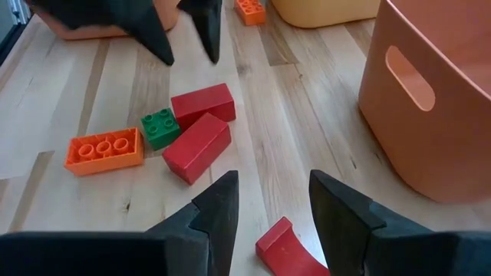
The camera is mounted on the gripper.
If the hand sits mid-frame, which side of it, left or right, has less room to spare because of the orange studded block at 106,152?
Left
Suppose a hand presses on the camera-view right side of the small green block at 163,130 and shoves it sideways; will the small green block at 163,130 go toward the gripper or away from the gripper?
Away from the gripper
Printing this photo line by line beginning at the top, would the curved red block at 288,260 start printing later than the small green block at 163,130?
Yes
